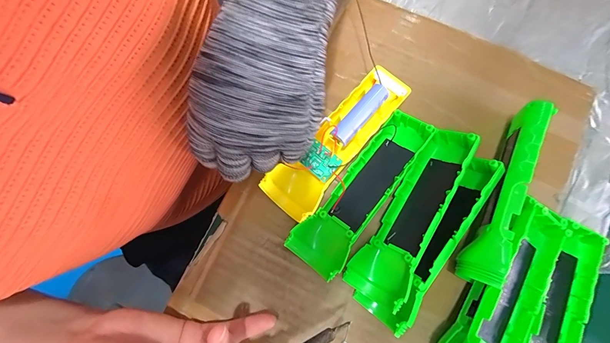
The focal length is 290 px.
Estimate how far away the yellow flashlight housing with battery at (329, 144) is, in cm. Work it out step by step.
Edge pixels: (276, 205), (401, 81)
True size: about 16.0 cm
Apparent size = sqrt((401 - 276)^2 + (205 - 81)^2) = 176 px
Depth = focal length * true size / apparent size = 290 * 16.0 / 176 = 26.4 cm
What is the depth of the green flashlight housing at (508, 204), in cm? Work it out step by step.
Edge pixels: (546, 100), (475, 281)
True size: about 16.5 cm
Apparent size = sqrt((546 - 475)^2 + (281 - 100)^2) = 194 px
Depth = focal length * true size / apparent size = 290 * 16.5 / 194 = 24.7 cm
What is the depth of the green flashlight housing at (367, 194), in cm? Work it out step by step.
Edge pixels: (423, 121), (305, 263)
True size: about 16.4 cm
Apparent size = sqrt((423 - 305)^2 + (263 - 121)^2) = 185 px
Depth = focal length * true size / apparent size = 290 * 16.4 / 185 = 25.7 cm
